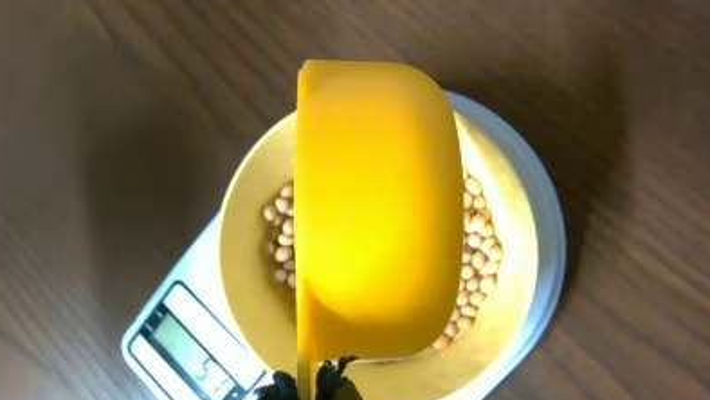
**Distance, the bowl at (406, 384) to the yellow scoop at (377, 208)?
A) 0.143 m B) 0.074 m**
A

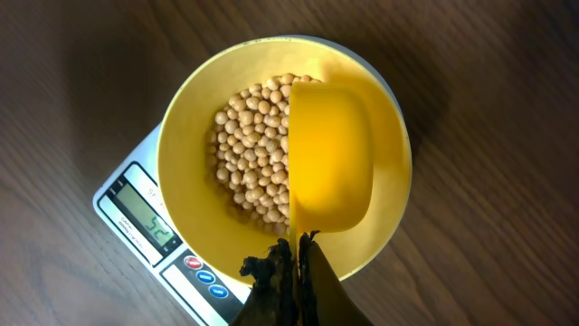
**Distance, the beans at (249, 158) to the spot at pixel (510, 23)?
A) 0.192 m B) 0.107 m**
A

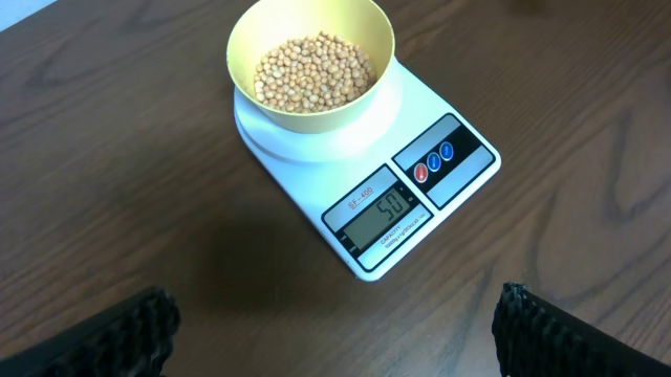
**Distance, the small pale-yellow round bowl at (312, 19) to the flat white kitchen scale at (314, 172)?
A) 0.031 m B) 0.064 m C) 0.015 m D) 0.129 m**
D

